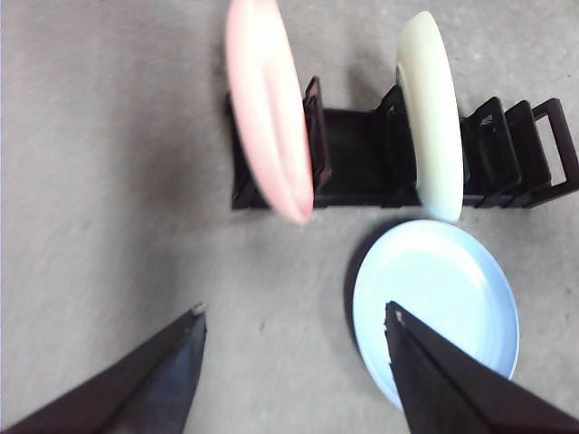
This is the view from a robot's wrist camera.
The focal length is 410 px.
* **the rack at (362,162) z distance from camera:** 18.2 inches.
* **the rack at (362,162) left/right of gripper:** Right.
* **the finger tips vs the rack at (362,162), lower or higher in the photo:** Lower.
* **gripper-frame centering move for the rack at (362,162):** 2.9 inches right, 1.3 inches down.
